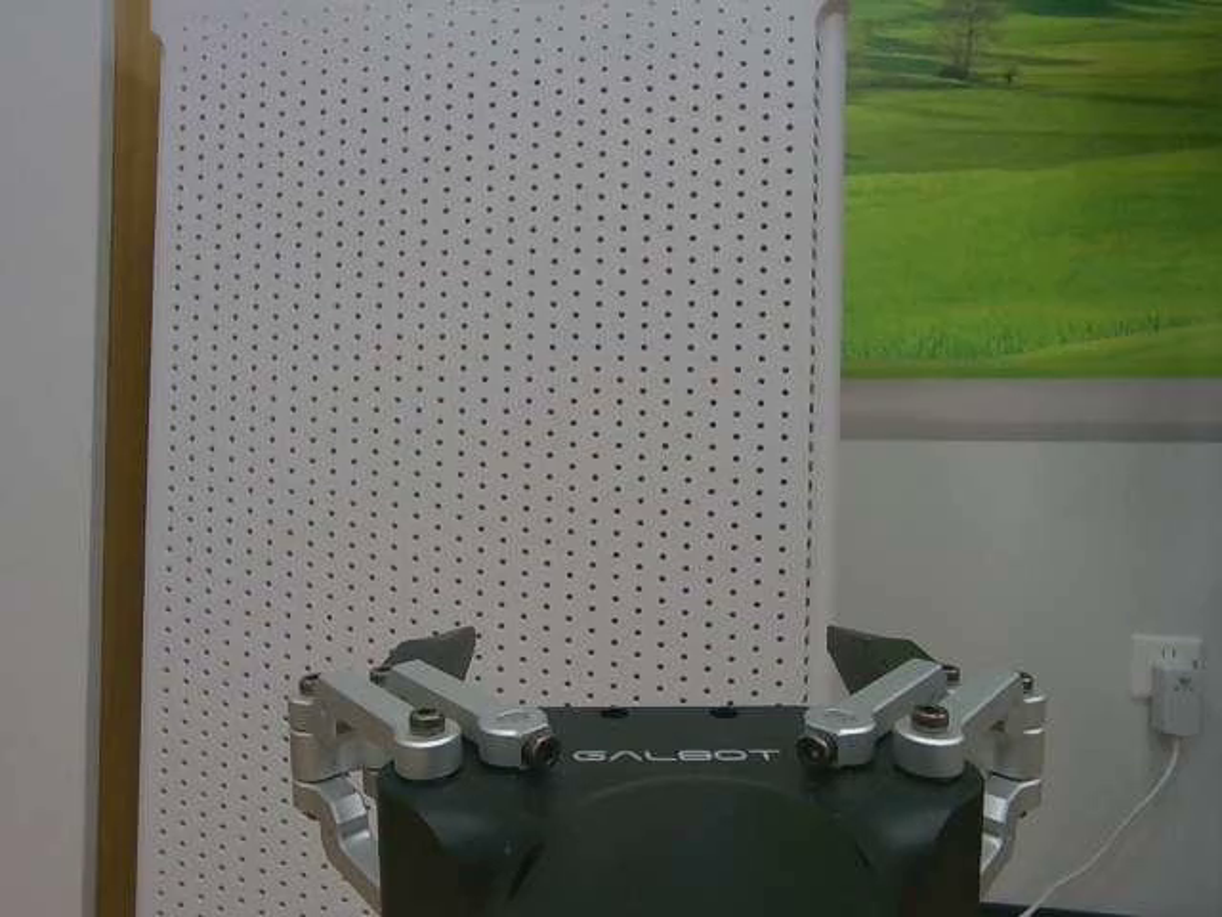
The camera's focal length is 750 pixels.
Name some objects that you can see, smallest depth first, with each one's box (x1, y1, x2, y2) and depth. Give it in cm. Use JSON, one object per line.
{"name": "white perforated pegboard", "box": [139, 0, 842, 917], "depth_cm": 56.1}
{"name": "white power adapter", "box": [1151, 661, 1203, 737], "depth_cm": 95.3}
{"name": "white wall outlet", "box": [1130, 634, 1205, 699], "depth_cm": 97.5}
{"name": "green landscape picture", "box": [846, 0, 1222, 378], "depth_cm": 101.2}

